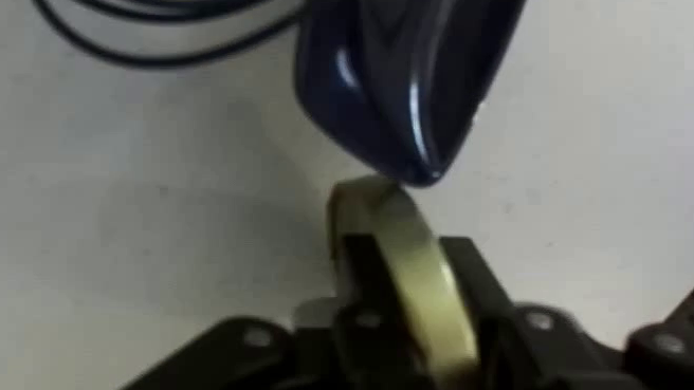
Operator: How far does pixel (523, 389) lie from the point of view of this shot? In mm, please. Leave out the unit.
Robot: 125
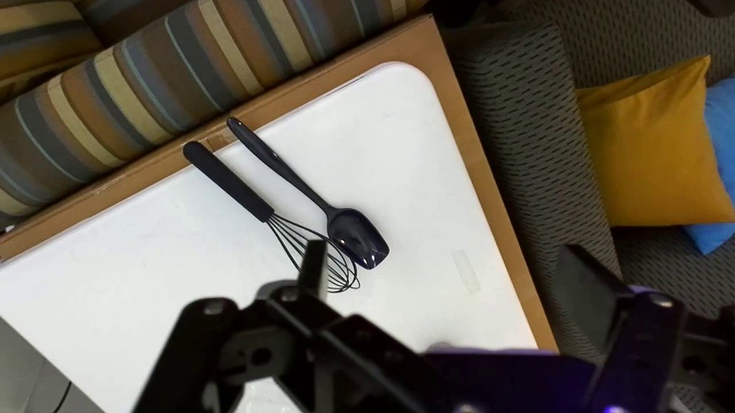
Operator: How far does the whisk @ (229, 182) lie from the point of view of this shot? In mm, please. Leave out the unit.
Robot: 490
